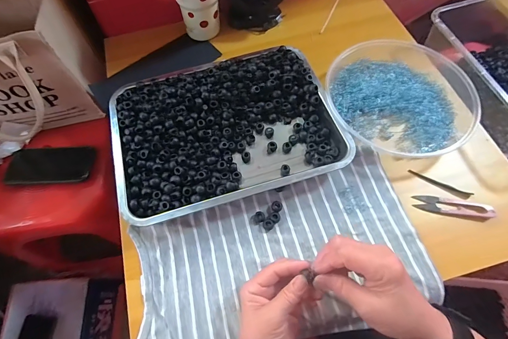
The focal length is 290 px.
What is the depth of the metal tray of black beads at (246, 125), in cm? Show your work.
Edges: (117, 204), (350, 136)
Real size: about 38.9 cm
Size in the image = sqrt((350 - 117)^2 + (204 - 136)^2) = 243 px
Distance from the camera = focal length * real size / size in the image = 290 * 38.9 / 243 = 46.4 cm
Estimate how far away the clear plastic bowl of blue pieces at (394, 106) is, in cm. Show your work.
Edges: (328, 98), (479, 98)
Real size: about 24.9 cm
Size in the image = 479 - 328 = 151 px
Distance from the camera = focal length * real size / size in the image = 290 * 24.9 / 151 = 47.8 cm
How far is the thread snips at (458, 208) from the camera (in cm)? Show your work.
Edges: (414, 203), (495, 215)
Real size: about 11.9 cm
Size in the image = sqrt((495 - 414)^2 + (215 - 203)^2) = 82 px
Distance from the camera = focal length * real size / size in the image = 290 * 11.9 / 82 = 42.1 cm
